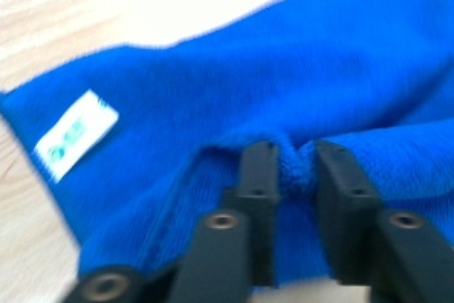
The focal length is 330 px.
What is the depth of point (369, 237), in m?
0.08
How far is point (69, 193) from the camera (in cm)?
11.9
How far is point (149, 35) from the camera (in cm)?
18.1
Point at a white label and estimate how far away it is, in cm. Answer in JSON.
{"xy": [75, 132], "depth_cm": 13.0}
